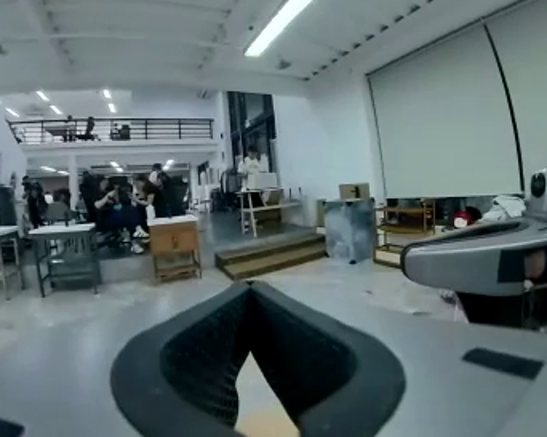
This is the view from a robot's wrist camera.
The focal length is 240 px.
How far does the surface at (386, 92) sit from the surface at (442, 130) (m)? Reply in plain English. About 0.95m.
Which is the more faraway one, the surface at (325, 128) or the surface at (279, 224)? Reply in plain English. The surface at (279, 224) lies farther out.
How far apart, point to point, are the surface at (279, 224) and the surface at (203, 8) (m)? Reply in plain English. About 3.83m, straight-line.
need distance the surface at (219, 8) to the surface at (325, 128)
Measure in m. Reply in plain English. Close to 2.52m.
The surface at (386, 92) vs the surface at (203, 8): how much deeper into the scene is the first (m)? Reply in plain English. The surface at (386, 92) sits 1.21m further back.
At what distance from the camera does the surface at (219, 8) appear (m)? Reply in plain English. It's 1.75m away.
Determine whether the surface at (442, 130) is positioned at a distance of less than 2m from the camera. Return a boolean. false
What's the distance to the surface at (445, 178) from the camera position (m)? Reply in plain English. The surface at (445, 178) sits about 2.60m away.
